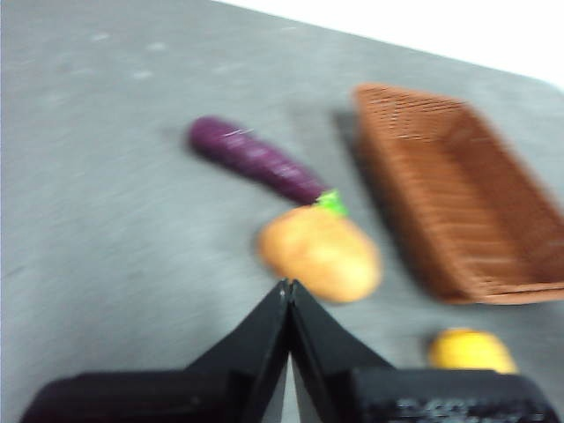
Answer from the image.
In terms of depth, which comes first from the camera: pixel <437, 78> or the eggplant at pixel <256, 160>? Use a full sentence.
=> Of pixel <437, 78> and the eggplant at pixel <256, 160>, nearest the camera position is the eggplant at pixel <256, 160>.
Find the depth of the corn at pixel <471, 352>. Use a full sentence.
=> The corn at pixel <471, 352> lies at roughly 29.0 cm from the camera.
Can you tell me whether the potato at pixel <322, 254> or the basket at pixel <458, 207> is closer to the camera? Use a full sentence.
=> In this photo, of the potato at pixel <322, 254> and the basket at pixel <458, 207>, the one closer to the camera is the potato.
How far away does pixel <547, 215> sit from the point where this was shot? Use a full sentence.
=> The z-distance from the camera to pixel <547, 215> is 43.1 cm.
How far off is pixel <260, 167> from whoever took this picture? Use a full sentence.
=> Relative to the camera, pixel <260, 167> sits at a depth of 37.2 cm.
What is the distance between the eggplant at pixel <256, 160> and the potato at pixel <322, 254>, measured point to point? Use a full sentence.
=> Measured in 3D, the distance from the eggplant at pixel <256, 160> to the potato at pixel <322, 254> is 12.8 cm.
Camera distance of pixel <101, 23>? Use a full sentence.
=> Pixel <101, 23> is at a depth of 50.3 cm.
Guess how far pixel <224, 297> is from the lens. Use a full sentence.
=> Pixel <224, 297> appears at a camera distance of 29.3 cm.
